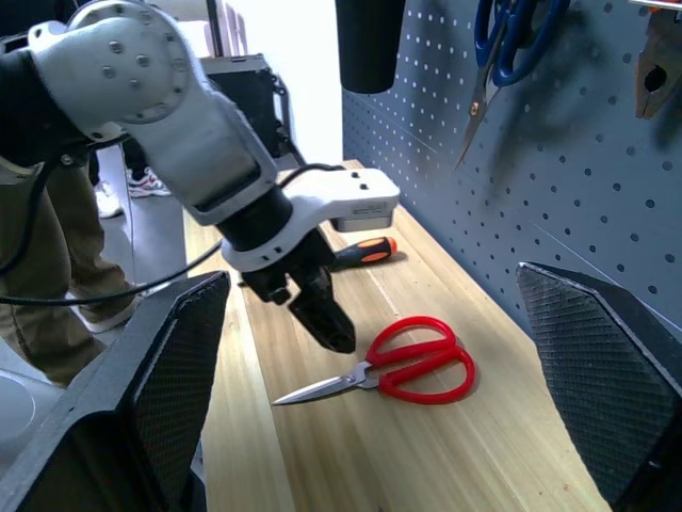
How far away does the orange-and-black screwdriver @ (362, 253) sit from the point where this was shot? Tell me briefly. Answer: 46 centimeters, roughly.
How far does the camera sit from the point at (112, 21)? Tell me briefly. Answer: I'd estimate 20 centimeters.
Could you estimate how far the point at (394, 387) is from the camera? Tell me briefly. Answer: Roughly 33 centimeters from the viewpoint.
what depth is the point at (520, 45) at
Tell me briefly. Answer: Somewhere near 28 centimeters.
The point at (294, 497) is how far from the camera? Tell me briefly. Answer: It's about 26 centimeters away.
